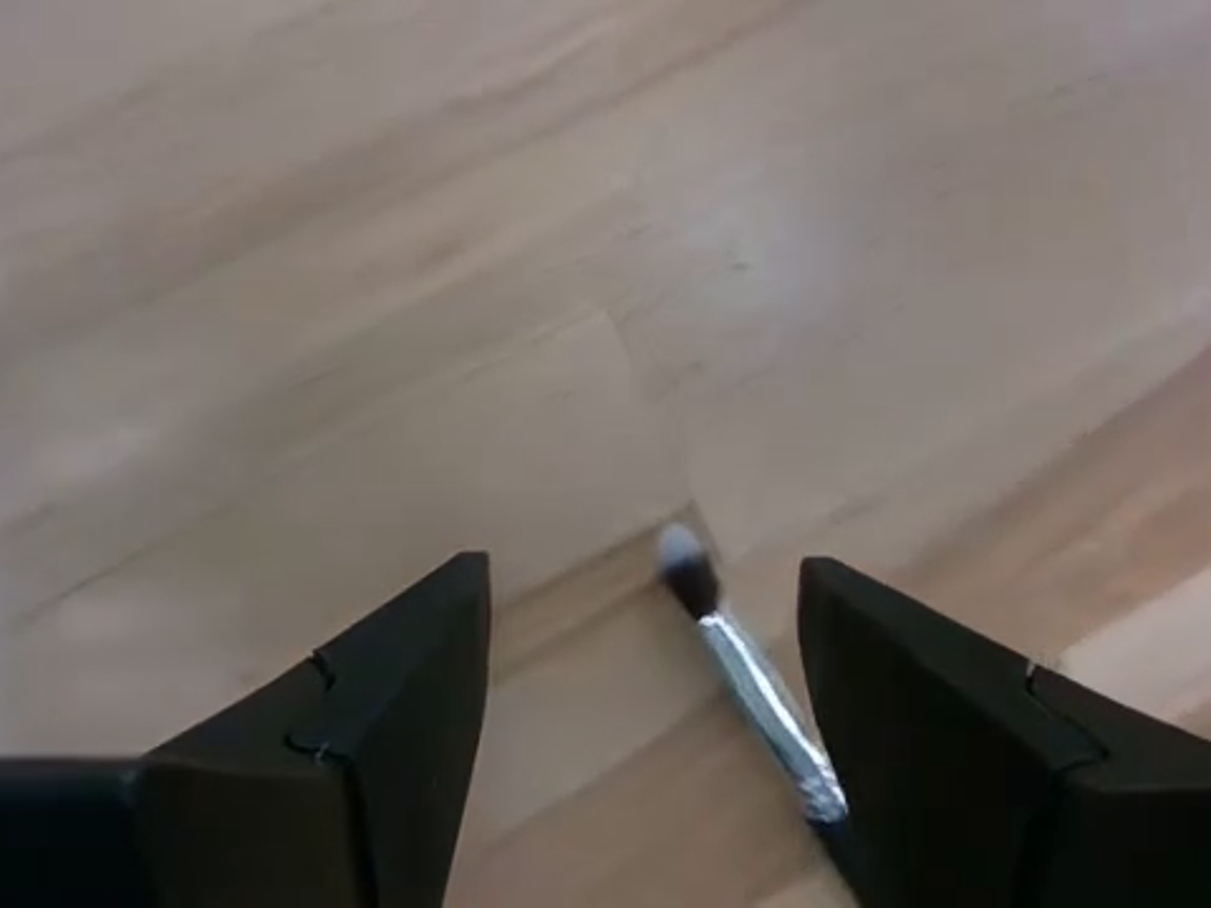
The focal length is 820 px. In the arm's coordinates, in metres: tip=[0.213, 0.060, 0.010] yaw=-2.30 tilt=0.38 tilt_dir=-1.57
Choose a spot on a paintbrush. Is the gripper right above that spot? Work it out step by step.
Paintbrush: pixel (748, 679)
Going straight down, the gripper lands at: (627, 591)
Offset right in the image: about 0.020 m
Offset up in the image: about -0.016 m
Image right, in the arm's axes = (cos(yaw), sin(yaw)) = (cos(-2.30), sin(-2.30)) = (-0.666, -0.746)
Image up, in the arm's axes = (-sin(yaw), cos(yaw)) = (0.746, -0.666)
Move = offset right * image right + offset up * image up = 0.020 * (-0.666, -0.746) + (-0.016) * (0.746, -0.666) = (-0.025, -0.004) m
Goal = tip + move = (0.213, 0.060) + (-0.025, -0.004) = (0.188, 0.056) m
Length of the move = sqrt((-0.025)^2 + (-0.004)^2) = 0.025 m
Lined up (within 0.02 m)? 0.025 >= 0.02, so no
